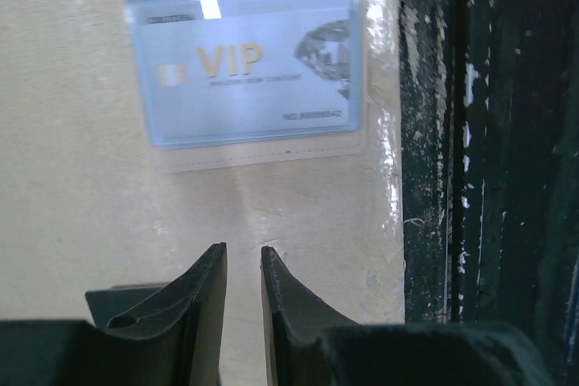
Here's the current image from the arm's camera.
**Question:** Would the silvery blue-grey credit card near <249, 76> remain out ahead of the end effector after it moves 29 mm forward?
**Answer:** Yes

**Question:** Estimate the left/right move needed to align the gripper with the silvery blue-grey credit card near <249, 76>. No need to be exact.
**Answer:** Right: 3 mm

